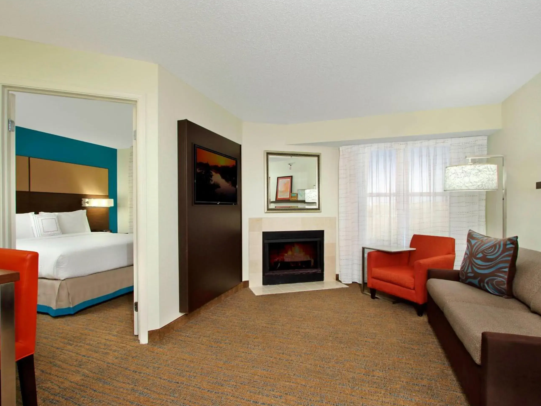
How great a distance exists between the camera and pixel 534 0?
6.01 feet

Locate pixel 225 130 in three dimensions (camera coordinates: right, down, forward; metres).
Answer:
(-0.61, -0.96, 3.81)

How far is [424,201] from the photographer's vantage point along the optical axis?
14.0 feet

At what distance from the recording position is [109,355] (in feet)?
7.46

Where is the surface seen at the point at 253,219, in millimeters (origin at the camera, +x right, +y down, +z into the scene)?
(-258, 246, 4328)

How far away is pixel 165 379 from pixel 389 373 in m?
1.60

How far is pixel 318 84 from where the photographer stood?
10.0 feet

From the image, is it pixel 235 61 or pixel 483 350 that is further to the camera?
pixel 235 61

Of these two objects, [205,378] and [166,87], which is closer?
[205,378]

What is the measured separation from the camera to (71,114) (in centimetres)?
405

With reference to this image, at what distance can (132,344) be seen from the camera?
2456mm

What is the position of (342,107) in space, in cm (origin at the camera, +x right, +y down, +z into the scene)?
(93, -123, 375)

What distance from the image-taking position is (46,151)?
5036 mm

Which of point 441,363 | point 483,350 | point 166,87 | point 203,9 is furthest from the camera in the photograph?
point 166,87

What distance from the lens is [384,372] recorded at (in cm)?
209

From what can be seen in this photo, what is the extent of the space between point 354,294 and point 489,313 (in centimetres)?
212

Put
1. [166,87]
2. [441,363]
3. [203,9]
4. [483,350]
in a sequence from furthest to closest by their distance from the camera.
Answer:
[166,87]
[441,363]
[203,9]
[483,350]

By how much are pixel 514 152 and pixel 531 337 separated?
268 centimetres

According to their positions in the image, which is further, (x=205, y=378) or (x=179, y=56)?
(x=179, y=56)

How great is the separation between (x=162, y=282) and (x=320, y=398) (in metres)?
1.62

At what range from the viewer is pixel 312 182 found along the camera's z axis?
4637 mm

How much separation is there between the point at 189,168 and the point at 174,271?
104 centimetres

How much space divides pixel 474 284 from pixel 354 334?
1.14 metres
